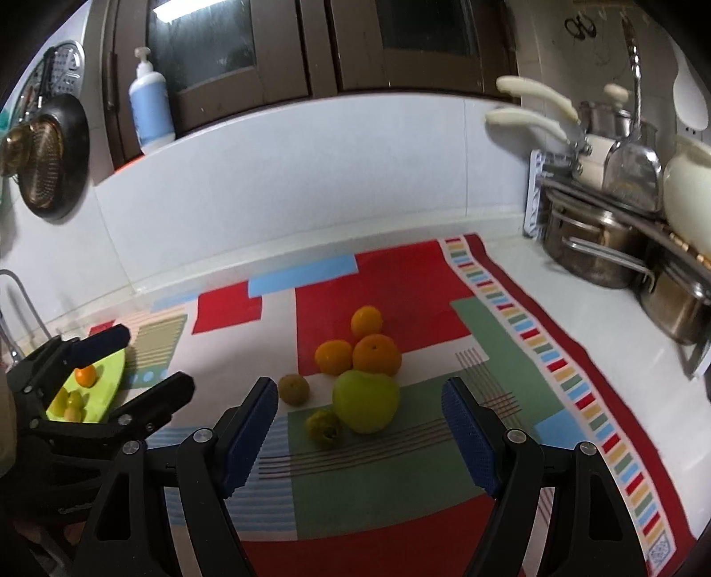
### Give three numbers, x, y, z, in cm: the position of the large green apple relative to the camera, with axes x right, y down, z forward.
[0.5, 6.4, 17.5]

